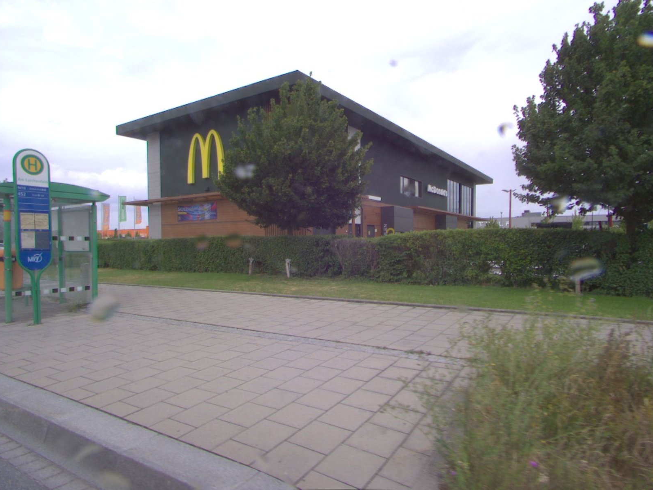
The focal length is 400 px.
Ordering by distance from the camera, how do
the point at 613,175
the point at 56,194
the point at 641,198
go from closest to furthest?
the point at 613,175
the point at 641,198
the point at 56,194

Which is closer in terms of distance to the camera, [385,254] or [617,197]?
[617,197]

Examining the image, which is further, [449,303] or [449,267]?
[449,267]

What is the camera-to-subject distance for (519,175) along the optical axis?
853 cm

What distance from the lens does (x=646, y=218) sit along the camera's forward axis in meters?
7.72

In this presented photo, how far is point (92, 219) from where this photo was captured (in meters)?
8.78

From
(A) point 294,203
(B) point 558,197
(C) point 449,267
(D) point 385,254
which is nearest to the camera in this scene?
(B) point 558,197

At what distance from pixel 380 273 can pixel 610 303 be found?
19.7 ft

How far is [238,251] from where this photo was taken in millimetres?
15451

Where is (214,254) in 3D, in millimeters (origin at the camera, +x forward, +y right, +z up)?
(16079, -4441, -355)

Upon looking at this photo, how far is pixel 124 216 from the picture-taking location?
7293 centimetres

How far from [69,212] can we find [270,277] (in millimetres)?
5962

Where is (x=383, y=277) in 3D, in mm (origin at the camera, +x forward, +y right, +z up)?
(11822, 1678, -921)

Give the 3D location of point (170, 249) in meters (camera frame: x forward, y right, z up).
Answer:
(17.61, -6.73, -0.19)

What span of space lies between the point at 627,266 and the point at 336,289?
641 cm

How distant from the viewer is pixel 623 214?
26.8ft

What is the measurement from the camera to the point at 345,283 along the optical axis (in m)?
11.5

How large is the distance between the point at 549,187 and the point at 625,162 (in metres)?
1.32

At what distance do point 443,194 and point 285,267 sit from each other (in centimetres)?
3108

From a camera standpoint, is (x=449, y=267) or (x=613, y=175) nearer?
(x=613, y=175)

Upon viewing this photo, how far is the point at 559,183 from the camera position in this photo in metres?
7.97

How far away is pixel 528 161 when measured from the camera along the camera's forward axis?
8.43 m

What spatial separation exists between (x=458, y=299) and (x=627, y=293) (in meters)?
3.67
